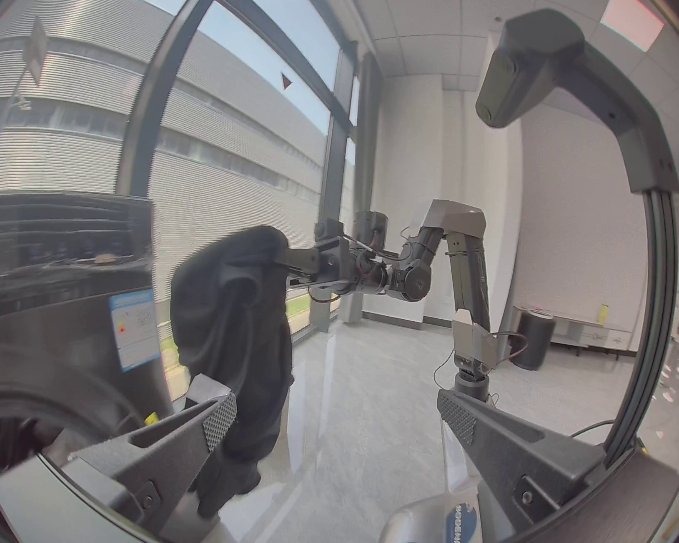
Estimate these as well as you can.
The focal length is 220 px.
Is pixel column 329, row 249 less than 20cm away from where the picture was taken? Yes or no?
no
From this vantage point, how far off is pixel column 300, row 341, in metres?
1.673m
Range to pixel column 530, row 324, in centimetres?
156.6cm
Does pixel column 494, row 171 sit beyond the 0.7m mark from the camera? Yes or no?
yes
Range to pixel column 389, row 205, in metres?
2.233m
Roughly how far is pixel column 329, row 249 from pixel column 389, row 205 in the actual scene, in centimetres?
217.5cm
